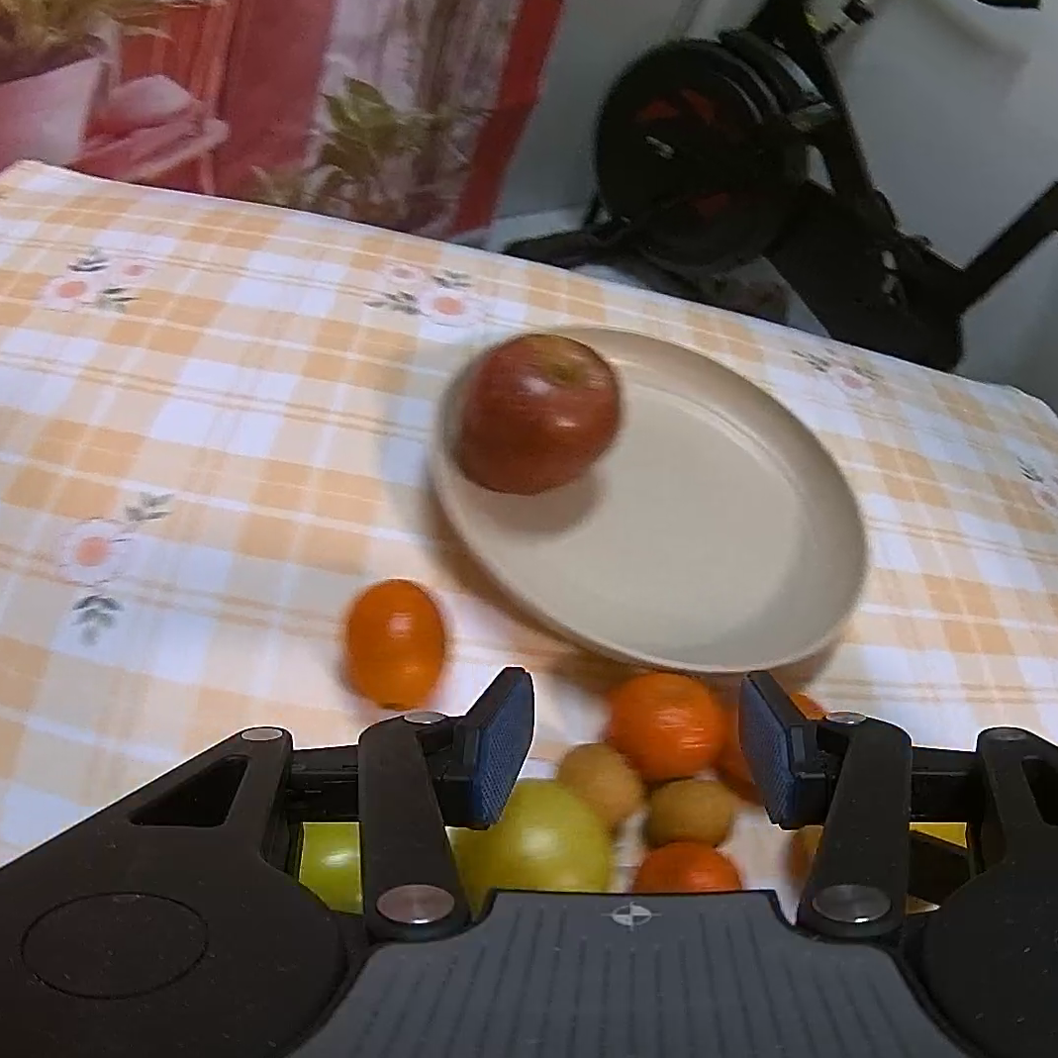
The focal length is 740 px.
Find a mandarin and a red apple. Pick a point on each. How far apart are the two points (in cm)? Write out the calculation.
Mandarin: at (666, 723), depth ~ 22.4 cm
Red apple: at (537, 415), depth ~ 26.3 cm
Difference in the image plane ~ 11.0 cm
Depth difference = 26.3 - 22.4 = 3.9 cm
Straight-line distance = sqrt(difference in the image plane**2 + depth difference**2) = sqrt(11.0**2 + 3.9**2) = 11.7 cm
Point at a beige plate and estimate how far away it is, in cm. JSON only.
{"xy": [727, 605], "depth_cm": 29.9}
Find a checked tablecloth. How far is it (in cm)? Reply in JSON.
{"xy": [151, 435], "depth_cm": 25.5}
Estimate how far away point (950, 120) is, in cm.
118.9
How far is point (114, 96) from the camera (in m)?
0.407
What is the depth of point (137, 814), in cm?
6.7
